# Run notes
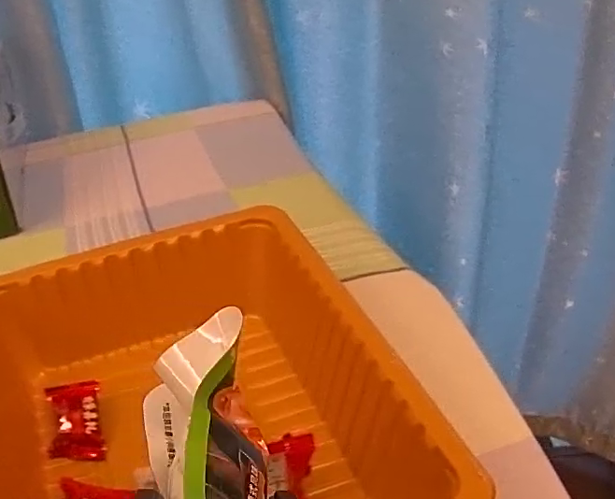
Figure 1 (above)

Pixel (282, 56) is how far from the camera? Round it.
81 centimetres
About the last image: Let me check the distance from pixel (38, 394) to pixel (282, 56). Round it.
53 centimetres
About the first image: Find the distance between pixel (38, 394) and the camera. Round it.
41 centimetres
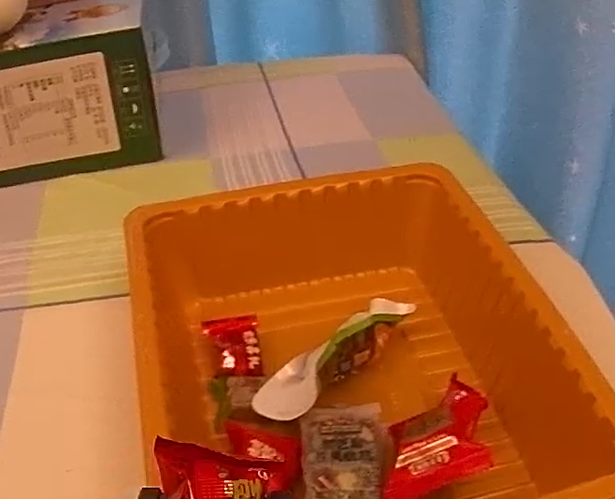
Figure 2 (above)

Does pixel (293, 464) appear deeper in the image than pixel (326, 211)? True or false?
false
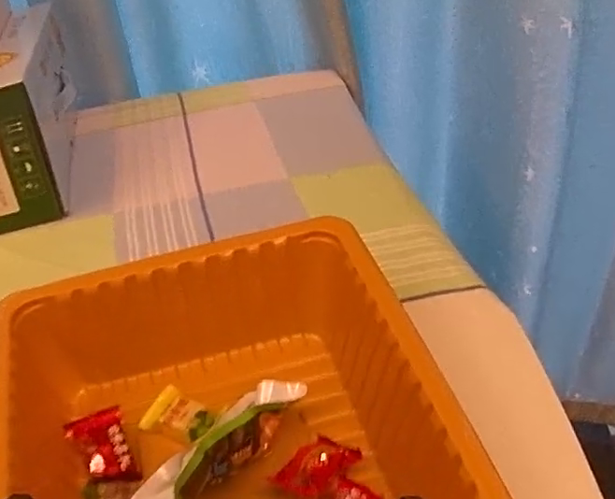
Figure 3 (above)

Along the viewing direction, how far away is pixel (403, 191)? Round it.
56 centimetres
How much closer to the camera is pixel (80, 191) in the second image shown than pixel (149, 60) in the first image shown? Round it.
31 centimetres
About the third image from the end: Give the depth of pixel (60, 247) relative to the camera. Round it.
56 centimetres
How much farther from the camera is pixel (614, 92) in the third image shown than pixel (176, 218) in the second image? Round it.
37 centimetres
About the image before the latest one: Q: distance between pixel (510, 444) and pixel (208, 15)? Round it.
65 centimetres
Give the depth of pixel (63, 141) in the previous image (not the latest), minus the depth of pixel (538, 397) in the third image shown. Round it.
20 centimetres
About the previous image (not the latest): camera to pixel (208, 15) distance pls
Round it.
82 centimetres
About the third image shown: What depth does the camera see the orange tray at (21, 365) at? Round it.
35 centimetres
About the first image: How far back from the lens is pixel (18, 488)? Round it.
31 centimetres
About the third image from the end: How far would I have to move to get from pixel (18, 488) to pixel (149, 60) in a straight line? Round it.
69 centimetres
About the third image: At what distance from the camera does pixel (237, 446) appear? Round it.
34 centimetres
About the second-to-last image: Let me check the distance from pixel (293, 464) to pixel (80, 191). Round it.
35 centimetres
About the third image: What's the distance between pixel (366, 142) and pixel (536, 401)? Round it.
32 centimetres
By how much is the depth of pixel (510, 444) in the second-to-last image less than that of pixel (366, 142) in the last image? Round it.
27 centimetres
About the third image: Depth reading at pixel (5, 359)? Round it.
34 centimetres
